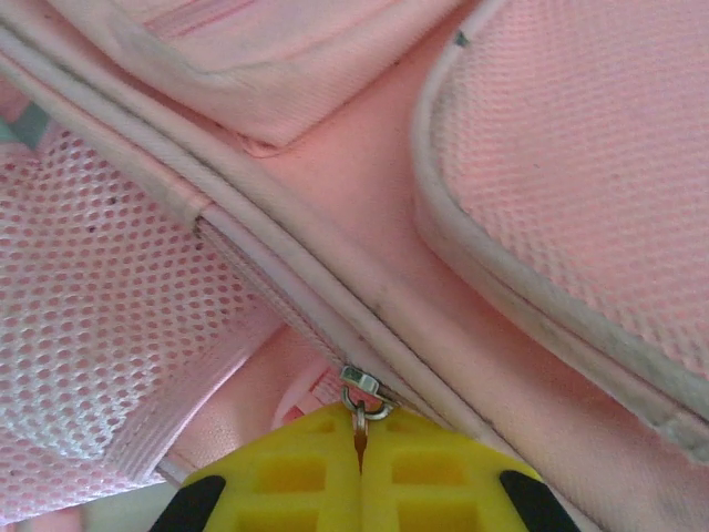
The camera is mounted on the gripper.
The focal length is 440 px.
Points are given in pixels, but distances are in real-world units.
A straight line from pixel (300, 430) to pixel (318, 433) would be 0.4 centimetres long.
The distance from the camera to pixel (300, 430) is 7.8 centimetres.
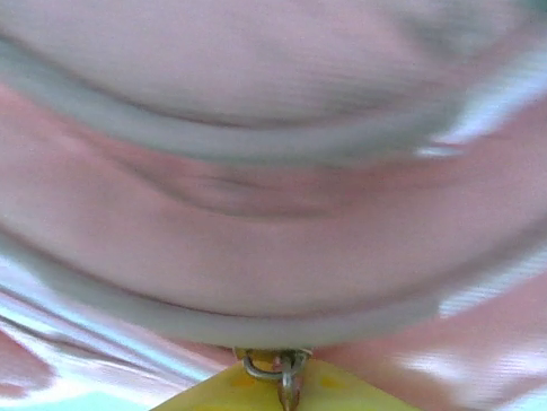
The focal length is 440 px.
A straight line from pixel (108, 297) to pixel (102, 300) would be 0.2 centimetres long.
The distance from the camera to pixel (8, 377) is 12.0 centimetres.
